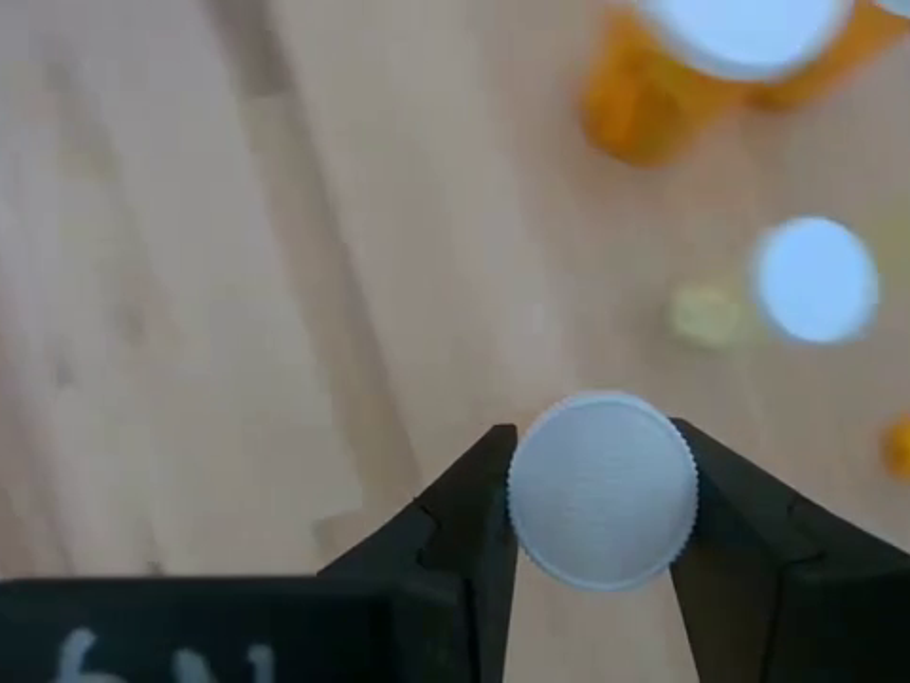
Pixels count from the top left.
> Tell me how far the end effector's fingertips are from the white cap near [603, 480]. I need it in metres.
roughly 0.023 m
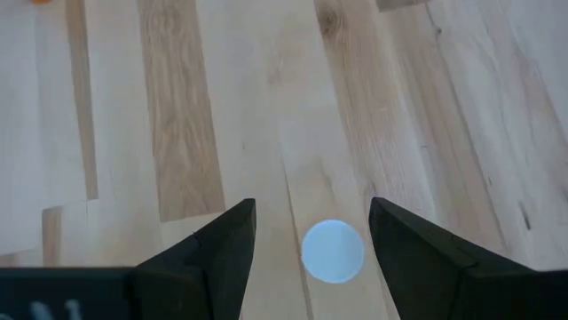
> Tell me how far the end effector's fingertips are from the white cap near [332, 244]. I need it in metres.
roughly 0.022 m
